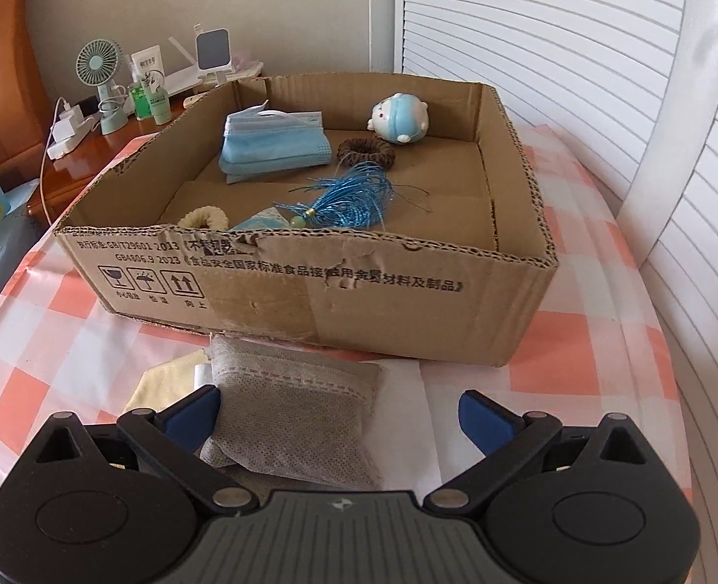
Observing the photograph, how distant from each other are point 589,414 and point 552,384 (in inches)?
1.08

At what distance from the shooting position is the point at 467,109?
0.305m

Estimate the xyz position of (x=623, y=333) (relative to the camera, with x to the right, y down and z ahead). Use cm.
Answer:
(17.0, 2.4, 19.1)

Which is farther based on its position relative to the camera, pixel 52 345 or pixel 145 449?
pixel 52 345

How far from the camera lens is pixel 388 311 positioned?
15.5 centimetres

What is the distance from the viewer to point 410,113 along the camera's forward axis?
0.920ft

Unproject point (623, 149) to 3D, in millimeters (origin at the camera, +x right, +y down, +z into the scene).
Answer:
(274, -149, 286)

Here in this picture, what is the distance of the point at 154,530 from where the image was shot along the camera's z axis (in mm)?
40

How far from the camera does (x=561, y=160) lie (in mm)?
329

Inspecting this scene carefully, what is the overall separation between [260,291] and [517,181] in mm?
146

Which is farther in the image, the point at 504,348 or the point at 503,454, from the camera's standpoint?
the point at 504,348

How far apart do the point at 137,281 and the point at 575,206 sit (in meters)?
0.332

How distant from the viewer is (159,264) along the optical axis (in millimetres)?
157

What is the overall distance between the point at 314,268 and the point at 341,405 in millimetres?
54

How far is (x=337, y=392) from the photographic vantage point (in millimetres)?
138

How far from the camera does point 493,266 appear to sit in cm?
12.6

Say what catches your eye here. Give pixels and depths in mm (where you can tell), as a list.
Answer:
- brown hair tie (364, 152)
- grey mesh pouch (295, 421)
- open cardboard box (354, 292): 149 mm
- cream hair tie (204, 218)
- blue tassel (354, 198): 224 mm
- small blue-and-white plush toy (398, 116): 282 mm

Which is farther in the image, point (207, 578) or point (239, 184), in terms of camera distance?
point (239, 184)
